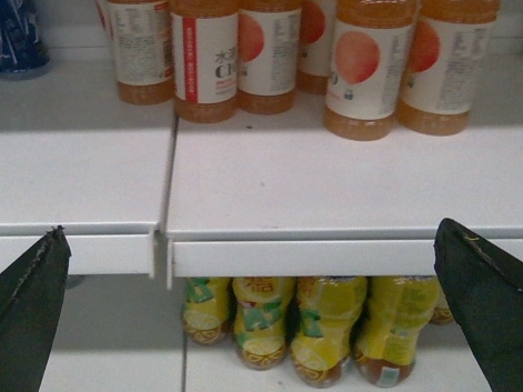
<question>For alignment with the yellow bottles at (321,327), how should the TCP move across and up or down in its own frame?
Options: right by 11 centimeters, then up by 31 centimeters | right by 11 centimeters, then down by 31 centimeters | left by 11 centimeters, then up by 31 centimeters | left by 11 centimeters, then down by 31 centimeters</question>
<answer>right by 11 centimeters, then down by 31 centimeters</answer>
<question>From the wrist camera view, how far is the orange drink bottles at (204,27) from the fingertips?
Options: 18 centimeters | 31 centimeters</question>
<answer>31 centimeters</answer>
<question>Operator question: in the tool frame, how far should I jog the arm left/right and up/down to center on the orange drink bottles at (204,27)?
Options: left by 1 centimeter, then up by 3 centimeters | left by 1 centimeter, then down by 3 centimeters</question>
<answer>left by 1 centimeter, then down by 3 centimeters</answer>
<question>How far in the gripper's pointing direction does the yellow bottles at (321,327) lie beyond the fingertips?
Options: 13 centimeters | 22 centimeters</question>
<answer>22 centimeters</answer>
